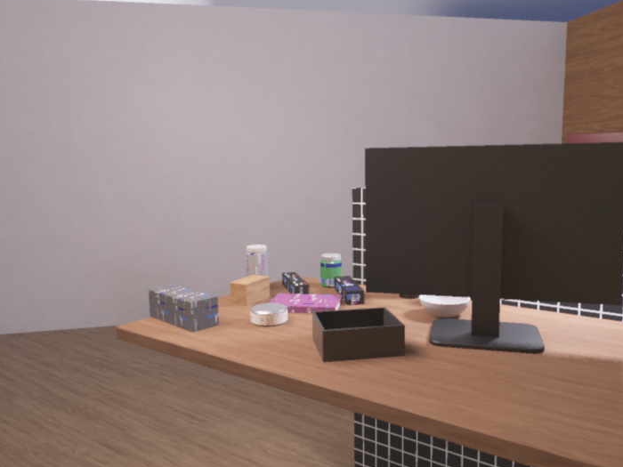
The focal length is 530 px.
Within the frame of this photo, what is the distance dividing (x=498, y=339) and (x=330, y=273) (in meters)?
0.600

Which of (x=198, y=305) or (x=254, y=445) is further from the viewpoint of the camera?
(x=254, y=445)

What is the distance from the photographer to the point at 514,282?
41.76 inches

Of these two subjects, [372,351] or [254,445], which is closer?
[372,351]

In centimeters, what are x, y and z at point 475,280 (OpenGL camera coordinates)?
(33.1, -9.5, -105.8)

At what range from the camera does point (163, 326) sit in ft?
4.021

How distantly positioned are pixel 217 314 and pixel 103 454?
1.589m

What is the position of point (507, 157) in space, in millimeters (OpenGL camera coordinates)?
(387, 151, -1034)

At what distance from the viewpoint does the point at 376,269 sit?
1.143m

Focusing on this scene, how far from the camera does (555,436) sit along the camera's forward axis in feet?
2.275

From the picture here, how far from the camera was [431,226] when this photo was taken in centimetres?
109.6

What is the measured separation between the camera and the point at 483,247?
104.5 centimetres

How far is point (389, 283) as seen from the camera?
1.139 m

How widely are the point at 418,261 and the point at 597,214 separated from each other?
35.4 cm

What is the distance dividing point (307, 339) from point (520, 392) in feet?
1.446

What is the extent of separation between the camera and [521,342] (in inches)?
40.35

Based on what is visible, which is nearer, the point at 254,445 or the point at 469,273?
the point at 469,273
